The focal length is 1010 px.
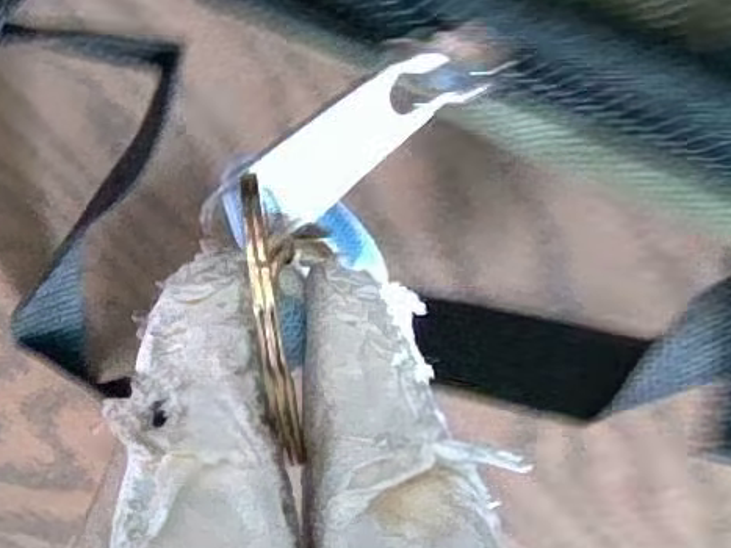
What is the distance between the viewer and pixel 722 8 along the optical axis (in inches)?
3.85

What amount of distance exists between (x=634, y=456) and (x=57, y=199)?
0.627 feet

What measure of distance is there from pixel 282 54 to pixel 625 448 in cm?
14.2

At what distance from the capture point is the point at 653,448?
0.283m

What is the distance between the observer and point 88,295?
327mm

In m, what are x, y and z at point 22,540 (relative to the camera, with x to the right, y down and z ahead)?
(-0.133, 0.103, 0.370)

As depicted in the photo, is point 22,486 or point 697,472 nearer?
point 697,472

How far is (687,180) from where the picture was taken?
0.110 meters

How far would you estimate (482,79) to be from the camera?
4.41 inches

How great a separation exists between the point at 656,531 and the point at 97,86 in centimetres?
20.7

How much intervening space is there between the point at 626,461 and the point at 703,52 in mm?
202

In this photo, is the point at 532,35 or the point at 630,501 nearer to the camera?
the point at 532,35

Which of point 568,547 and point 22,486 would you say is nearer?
point 568,547

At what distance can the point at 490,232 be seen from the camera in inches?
11.00

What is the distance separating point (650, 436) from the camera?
282 mm

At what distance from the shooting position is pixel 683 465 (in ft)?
0.924

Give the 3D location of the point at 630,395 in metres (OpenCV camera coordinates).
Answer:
(0.066, 0.032, 0.272)

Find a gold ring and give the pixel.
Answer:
(263, 318)
